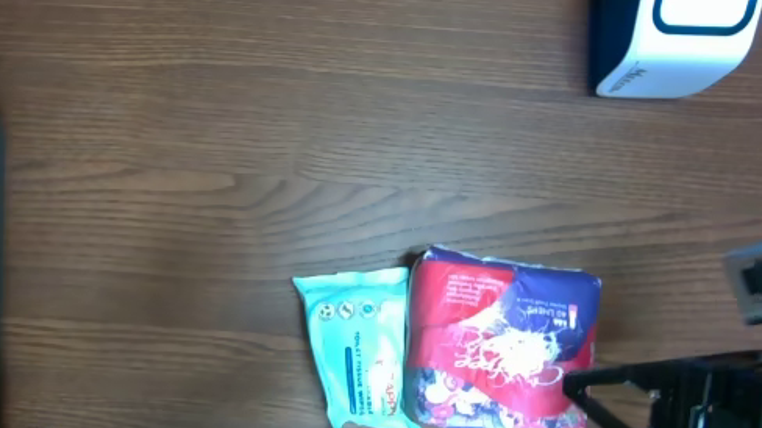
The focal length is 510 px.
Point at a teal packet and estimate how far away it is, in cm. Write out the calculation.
Position in the image: (355, 302)
Opposite edges: (350, 272), (363, 426)
Span in the image = √((363 - 350)² + (426 - 272)²) = 155 px
Real span ≈ 11.6 cm
Distance = focal length · real span / span in the image = 510 · 11.6 / 155 = 38.2 cm
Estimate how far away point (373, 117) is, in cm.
40.7
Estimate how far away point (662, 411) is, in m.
0.270
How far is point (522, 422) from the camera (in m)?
0.348
